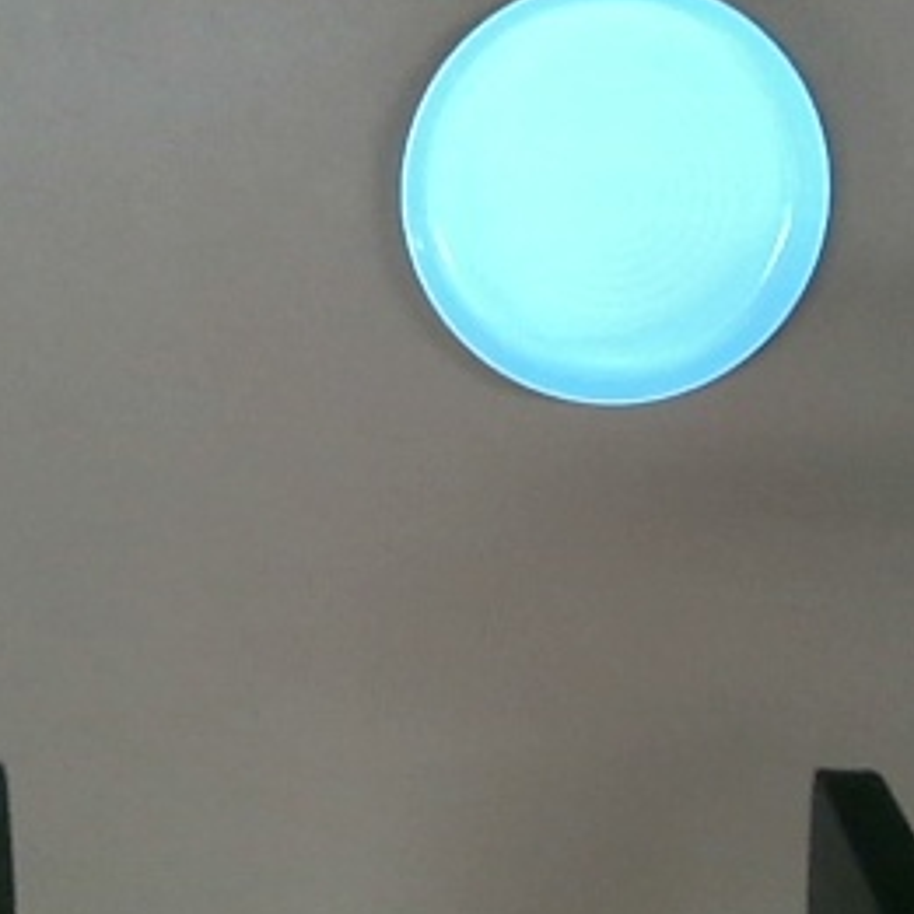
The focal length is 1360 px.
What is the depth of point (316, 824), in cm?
65.3
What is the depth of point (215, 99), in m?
0.601
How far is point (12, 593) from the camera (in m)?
0.636
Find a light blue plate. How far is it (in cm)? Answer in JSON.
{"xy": [618, 180], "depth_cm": 60.3}
